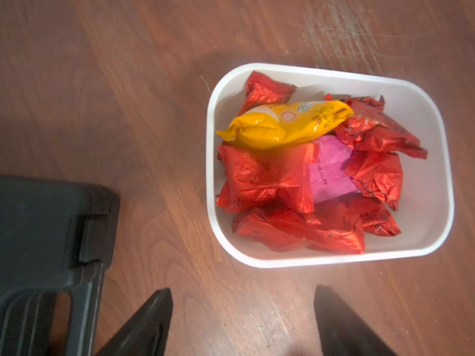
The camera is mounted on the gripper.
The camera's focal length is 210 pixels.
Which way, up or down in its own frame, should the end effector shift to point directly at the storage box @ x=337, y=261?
It's down.
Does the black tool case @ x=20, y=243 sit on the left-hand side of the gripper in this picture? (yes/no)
Yes
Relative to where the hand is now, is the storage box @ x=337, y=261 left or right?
Right, as far as I can tell.
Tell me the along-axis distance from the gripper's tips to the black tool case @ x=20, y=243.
It's 4.2 centimeters.
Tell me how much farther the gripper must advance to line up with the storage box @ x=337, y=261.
Roughly 6.5 centimeters ahead of the tips.
